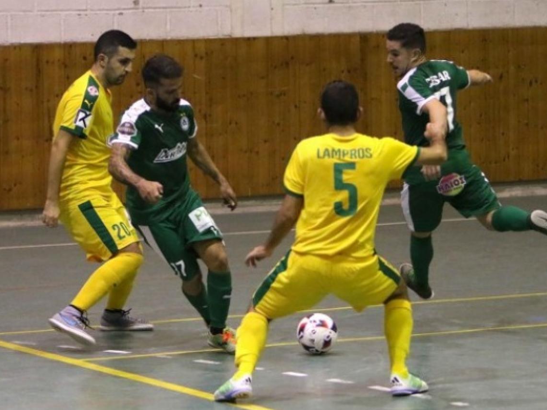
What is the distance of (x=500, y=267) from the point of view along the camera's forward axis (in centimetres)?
2280

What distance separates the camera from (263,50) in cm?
3288

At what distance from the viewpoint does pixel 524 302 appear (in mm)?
19137

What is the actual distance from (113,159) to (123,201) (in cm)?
1680

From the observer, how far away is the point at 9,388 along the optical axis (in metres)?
14.1

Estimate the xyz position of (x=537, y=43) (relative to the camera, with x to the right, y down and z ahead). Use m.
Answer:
(3.66, -2.24, 35.09)

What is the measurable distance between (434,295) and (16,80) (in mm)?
12191

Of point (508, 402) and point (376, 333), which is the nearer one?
point (508, 402)

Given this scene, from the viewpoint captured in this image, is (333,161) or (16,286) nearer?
(333,161)

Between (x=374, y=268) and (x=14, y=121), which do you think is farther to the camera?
(x=14, y=121)

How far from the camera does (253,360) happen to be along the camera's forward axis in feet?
41.9

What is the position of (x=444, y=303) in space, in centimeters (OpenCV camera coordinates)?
(130, 75, 1931)

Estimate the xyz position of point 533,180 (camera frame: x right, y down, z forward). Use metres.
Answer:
(3.67, -0.34, 35.70)

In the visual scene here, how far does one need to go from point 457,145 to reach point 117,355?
3.28 meters

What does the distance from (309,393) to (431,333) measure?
3.51m

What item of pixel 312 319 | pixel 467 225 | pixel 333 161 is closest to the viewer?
pixel 333 161

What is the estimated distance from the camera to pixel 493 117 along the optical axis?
3518 cm

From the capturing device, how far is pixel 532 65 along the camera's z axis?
116 feet

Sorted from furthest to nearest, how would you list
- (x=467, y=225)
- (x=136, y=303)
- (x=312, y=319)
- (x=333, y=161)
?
(x=467, y=225) → (x=136, y=303) → (x=312, y=319) → (x=333, y=161)

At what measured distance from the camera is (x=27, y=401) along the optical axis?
13449 mm

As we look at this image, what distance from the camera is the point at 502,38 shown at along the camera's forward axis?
3480 cm

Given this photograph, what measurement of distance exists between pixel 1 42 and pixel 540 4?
26.6ft

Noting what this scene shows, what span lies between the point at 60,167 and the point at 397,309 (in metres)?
3.91
